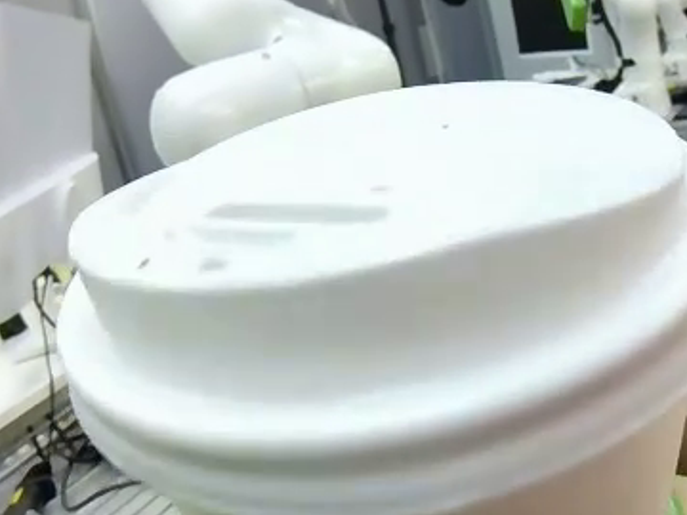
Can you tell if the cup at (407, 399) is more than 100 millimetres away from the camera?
No.
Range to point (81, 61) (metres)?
Around 1.137 metres.
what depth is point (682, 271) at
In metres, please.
Around 0.063 metres.
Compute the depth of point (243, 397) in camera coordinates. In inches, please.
Around 2.5 inches.
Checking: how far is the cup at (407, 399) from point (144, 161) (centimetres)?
Around 336.0 centimetres.
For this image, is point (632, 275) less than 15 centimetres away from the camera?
Yes.
